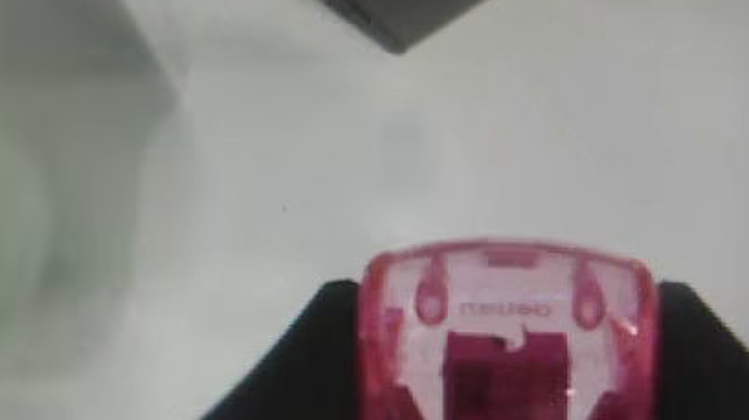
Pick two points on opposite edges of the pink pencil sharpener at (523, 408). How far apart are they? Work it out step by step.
Actual size ≈ 3.4 cm
Opposite edges: (362, 408), (652, 408)
Size in pixels = 652 − 362 = 290 px
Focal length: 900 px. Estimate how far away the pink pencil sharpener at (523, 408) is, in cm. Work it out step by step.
Distance = focal length × actual size / size in pixels = 900 × 3.4 / 290 = 10.6 cm
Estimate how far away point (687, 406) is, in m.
0.094
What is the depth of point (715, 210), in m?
0.233
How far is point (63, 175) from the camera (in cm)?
23.6
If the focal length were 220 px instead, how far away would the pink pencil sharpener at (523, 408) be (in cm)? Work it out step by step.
Distance = focal length × actual size / size in pixels = 220 × 3.4 / 290 = 2.6 cm
